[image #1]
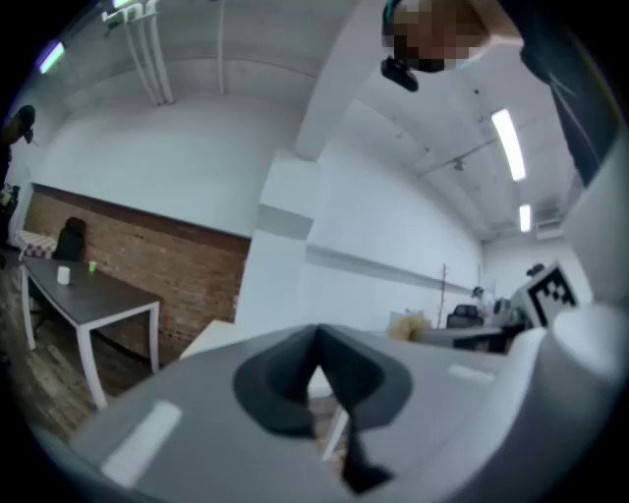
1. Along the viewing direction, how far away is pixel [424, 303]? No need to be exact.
1.91 metres.
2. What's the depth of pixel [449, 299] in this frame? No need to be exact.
2.14 metres.
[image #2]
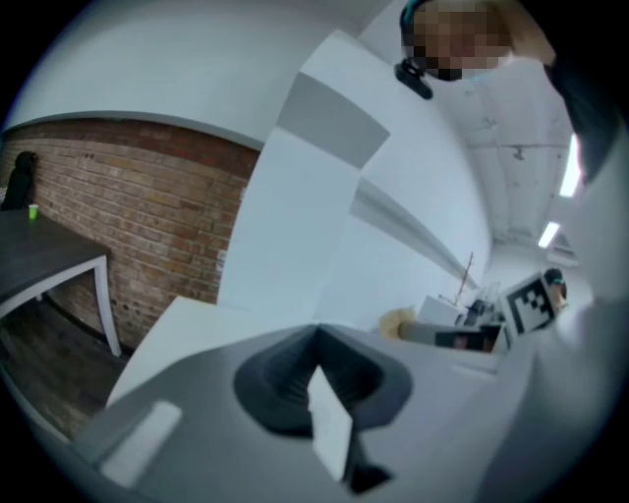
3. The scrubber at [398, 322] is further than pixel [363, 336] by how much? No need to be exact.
0.09 metres.
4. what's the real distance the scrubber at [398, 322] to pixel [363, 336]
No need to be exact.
0.13 metres.
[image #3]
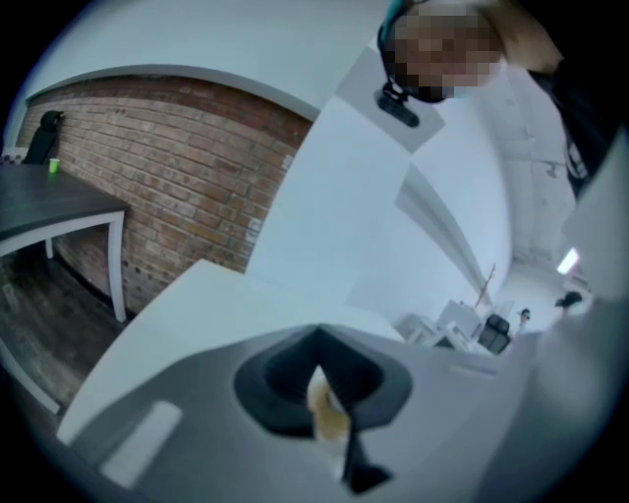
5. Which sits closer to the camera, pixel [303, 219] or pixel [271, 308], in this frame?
Pixel [271, 308].
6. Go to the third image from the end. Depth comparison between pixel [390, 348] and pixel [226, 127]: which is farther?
Pixel [226, 127].
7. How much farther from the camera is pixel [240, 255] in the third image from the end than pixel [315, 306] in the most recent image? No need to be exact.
0.66 metres.
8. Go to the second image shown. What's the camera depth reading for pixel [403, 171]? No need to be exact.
0.75 metres.
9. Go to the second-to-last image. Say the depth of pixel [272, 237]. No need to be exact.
0.52 metres.
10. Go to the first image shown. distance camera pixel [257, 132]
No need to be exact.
1.22 metres.
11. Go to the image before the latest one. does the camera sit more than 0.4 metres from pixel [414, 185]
Yes.
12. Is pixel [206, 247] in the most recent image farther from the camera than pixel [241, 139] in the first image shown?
No.
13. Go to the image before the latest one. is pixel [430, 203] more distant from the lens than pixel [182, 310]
Yes.
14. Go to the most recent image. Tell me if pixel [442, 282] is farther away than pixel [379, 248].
Yes.
